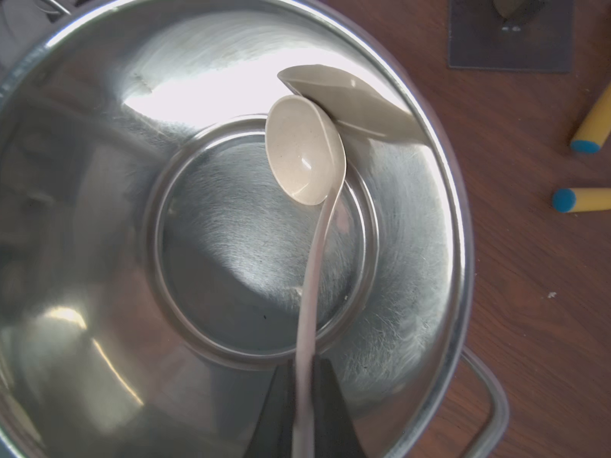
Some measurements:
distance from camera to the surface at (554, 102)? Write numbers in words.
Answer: twelve inches
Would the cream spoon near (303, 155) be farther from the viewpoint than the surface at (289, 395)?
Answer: yes
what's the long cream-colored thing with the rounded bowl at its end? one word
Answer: Spoon
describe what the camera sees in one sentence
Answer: A gripper holds a long pale spoon over a shiny metal pot on a brown wood-look surface, with yellow blue-ended objects off to the right.
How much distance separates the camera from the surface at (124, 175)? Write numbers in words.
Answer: eight inches
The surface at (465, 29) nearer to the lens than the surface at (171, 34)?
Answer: no
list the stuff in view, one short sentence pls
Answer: There's a metal pot, a long spoon, dark gripper fingers, two yellow objects with blue ends and a dark square item on a wood-look surface.
